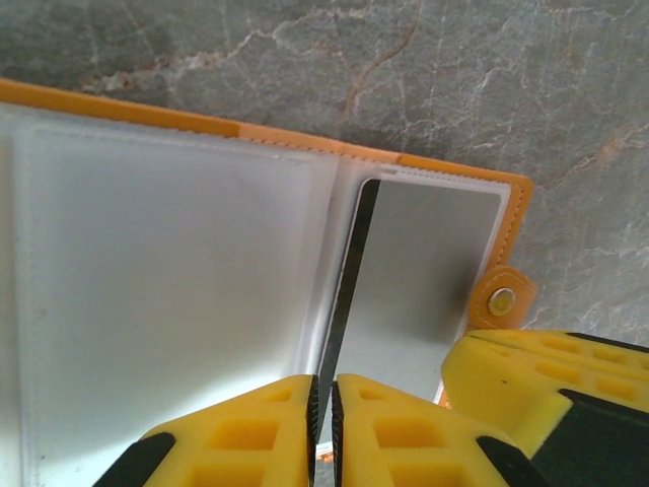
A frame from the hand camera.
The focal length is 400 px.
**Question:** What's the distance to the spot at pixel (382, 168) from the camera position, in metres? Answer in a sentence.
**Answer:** From the lens, the spot at pixel (382, 168) is about 0.11 m away.

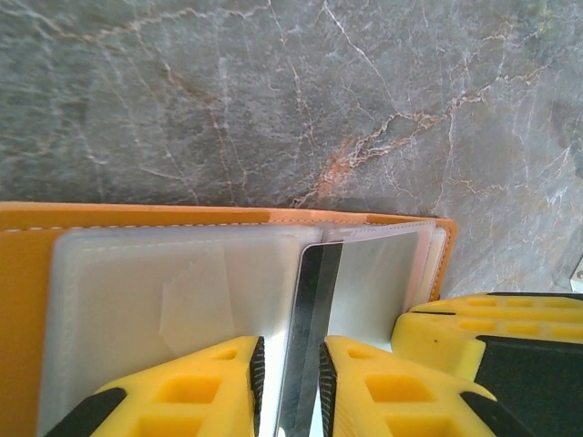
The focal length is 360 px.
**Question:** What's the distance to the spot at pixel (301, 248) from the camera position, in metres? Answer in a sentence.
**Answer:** From the lens, the spot at pixel (301, 248) is about 0.10 m away.

